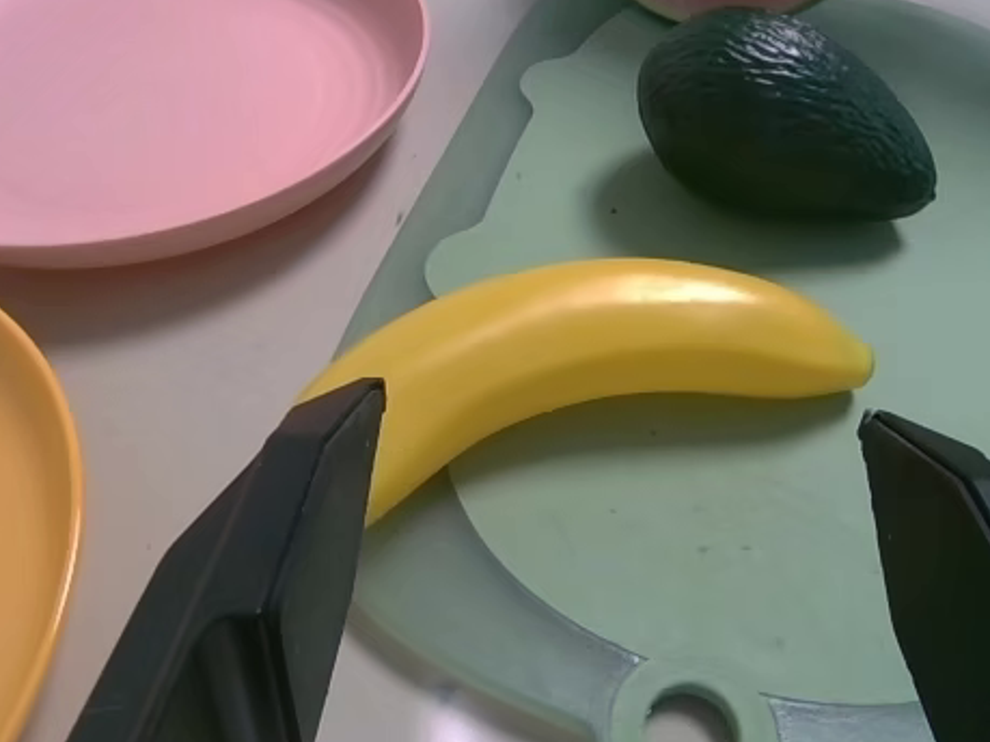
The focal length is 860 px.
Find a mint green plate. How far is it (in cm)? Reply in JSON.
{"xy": [622, 555], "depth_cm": 20.3}
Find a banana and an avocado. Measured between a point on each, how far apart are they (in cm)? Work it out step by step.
Banana: at (505, 350), depth ≈ 20.0 cm
Avocado: at (760, 113), depth ≈ 24.3 cm
Difference in the image plane ≈ 9.9 cm
Depth difference = 24.3 − 20.0 = 4.3 cm
Distance = √(difference in the image plane² + depth difference²) = √(9.9² + 4.3²) = 10.8 cm
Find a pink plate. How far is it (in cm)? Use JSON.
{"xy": [128, 76], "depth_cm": 29.6}
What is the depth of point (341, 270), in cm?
25.5
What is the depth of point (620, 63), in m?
0.326
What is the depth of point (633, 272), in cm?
21.6
